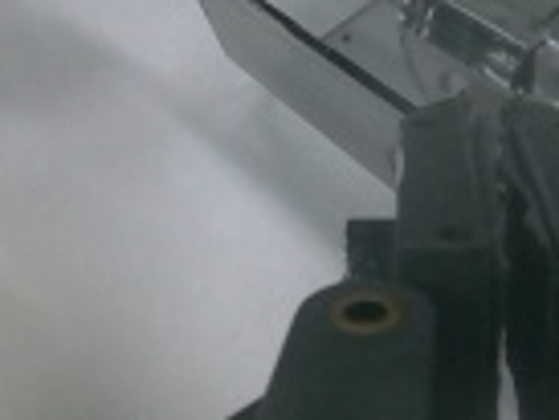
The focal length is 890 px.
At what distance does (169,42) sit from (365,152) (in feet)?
0.27

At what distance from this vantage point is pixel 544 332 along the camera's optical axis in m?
0.07

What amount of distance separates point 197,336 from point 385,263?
0.310 feet

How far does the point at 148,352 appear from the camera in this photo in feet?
0.57

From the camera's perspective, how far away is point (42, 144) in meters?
0.22

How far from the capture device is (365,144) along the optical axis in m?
0.16

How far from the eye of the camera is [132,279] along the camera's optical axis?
0.604ft

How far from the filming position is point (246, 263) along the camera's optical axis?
0.18 metres

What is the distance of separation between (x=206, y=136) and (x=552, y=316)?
0.14 metres

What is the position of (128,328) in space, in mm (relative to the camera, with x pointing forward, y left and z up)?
(178, 28, -22)

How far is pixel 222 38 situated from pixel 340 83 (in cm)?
5.8

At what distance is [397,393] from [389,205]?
113mm

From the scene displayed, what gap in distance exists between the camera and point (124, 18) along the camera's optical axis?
0.24 meters

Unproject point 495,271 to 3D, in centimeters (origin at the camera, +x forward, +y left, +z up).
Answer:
(7.2, -1.8, -0.5)

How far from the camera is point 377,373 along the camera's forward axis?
62 millimetres

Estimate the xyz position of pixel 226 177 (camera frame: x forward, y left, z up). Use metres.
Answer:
(0.192, 0.010, 0.007)

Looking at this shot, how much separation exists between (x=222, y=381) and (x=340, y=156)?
51mm

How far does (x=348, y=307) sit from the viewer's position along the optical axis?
0.07 metres
